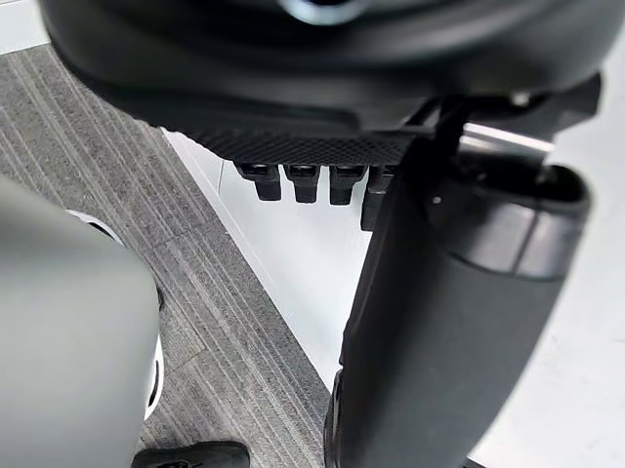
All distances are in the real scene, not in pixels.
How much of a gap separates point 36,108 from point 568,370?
79.5 cm

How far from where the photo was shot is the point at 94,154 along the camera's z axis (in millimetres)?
534

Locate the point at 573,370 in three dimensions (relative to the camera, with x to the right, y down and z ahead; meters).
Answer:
(0.125, 0.061, 0.147)

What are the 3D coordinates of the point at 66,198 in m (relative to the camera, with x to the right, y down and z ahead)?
(-0.451, -0.088, 0.507)

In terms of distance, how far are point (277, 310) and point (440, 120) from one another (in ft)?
1.951

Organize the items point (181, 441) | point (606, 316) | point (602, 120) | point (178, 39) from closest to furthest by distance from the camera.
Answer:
1. point (178, 39)
2. point (602, 120)
3. point (606, 316)
4. point (181, 441)

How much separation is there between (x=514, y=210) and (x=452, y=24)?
25mm

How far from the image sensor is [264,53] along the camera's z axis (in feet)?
0.131

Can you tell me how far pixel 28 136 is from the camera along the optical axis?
49.9cm

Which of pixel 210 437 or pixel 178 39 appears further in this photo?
pixel 210 437

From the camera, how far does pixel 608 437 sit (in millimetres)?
147

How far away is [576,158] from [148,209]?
618mm

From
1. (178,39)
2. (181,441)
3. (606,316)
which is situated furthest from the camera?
(181,441)

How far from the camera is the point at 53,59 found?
528 millimetres

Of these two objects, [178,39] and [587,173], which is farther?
[587,173]

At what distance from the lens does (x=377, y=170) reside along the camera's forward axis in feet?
0.348

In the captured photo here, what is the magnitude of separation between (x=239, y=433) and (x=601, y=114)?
2.113ft

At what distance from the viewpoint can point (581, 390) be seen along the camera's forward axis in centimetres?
14.9

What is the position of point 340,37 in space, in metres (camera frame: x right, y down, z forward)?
(0.002, -0.028, 0.038)

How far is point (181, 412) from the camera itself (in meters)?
0.516

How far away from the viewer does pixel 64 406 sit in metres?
0.108

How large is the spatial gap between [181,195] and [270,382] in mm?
411

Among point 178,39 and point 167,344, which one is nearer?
point 178,39
